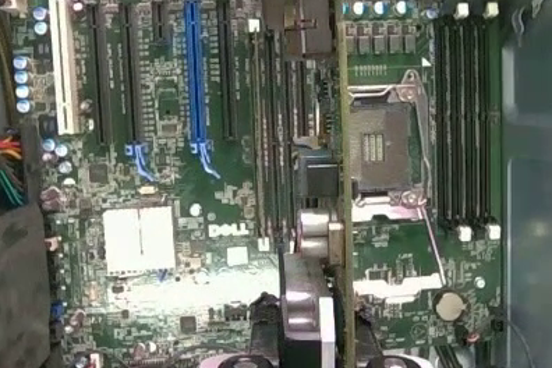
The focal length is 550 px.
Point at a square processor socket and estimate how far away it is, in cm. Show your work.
Location: (378, 126)
Opposite edges: (380, 103), (380, 191)
Apparent size = 191 - 103 = 88 px
True size ≈ 5.9 cm
Distance = focal length × true size / apparent size = 550 × 5.9 / 88 = 36.9 cm
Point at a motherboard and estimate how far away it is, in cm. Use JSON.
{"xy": [147, 57], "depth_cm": 35.4}
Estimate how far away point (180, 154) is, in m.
0.36
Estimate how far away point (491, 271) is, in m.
0.39
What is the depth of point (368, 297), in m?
0.33
